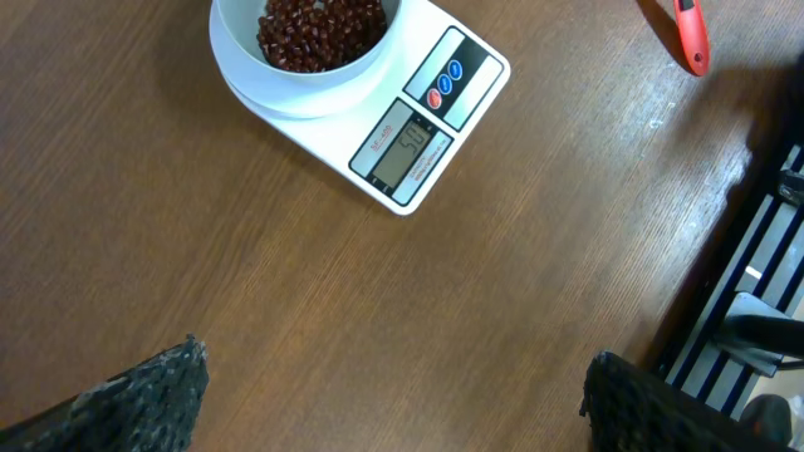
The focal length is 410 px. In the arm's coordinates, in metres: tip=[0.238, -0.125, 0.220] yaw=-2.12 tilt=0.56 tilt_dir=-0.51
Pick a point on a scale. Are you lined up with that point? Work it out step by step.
Scale: pixel (390, 129)
Where the gripper would land: (407, 300)
Error right in the picture ≈ -0.015 m
Error up in the picture ≈ 0.132 m
Picture right, in the arm's axes = (cos(yaw), sin(yaw)) = (cos(-2.12), sin(-2.12)) = (-0.522, -0.853)
Picture up, in the arm's axes = (-sin(yaw), cos(yaw)) = (0.853, -0.522)
Move = error right × picture right + error up × picture up = -0.015 × (-0.522, -0.853) + 0.132 × (0.853, -0.522) = (0.120, -0.056) m
Goal = tip + move = (0.238, -0.125) + (0.120, -0.056) = (0.358, -0.181) m
Length of the move = √(0.120² + (-0.056)²) = 0.132 m
Lined up (within 0.02 m)? 0.132 ≥ 0.02, so no
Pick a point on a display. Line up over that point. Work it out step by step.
Display: pixel (408, 145)
Where the gripper would land: (407, 300)
Error right in the picture ≈ -0.001 m
Error up in the picture ≈ 0.120 m
Picture right, in the arm's axes = (cos(yaw), sin(yaw)) = (cos(-2.12), sin(-2.12)) = (-0.522, -0.853)
Picture up, in the arm's axes = (-sin(yaw), cos(yaw)) = (0.853, -0.522)
Move = error right × picture right + error up × picture up = -0.001 × (-0.522, -0.853) + 0.120 × (0.853, -0.522) = (0.103, -0.062) m
Goal = tip + move = (0.238, -0.125) + (0.103, -0.062) = (0.341, -0.187) m
Length of the move = √(0.103² + (-0.062)²) = 0.120 m
Lined up to begin with (within 0.02 m)? 0.120 ≥ 0.02, so no
